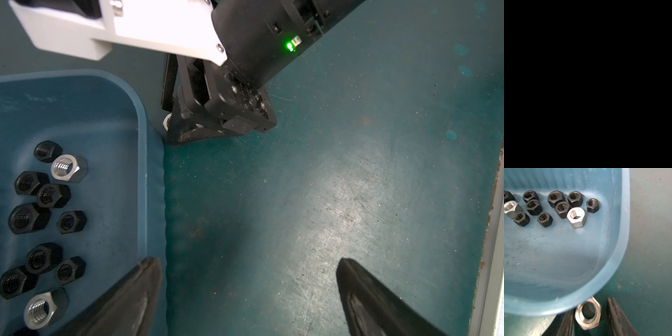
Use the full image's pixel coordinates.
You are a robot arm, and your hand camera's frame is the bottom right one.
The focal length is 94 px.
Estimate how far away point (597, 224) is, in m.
0.14
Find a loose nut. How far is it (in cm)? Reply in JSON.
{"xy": [588, 324], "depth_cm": 8.3}
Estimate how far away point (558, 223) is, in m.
0.15
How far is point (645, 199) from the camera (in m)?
0.15
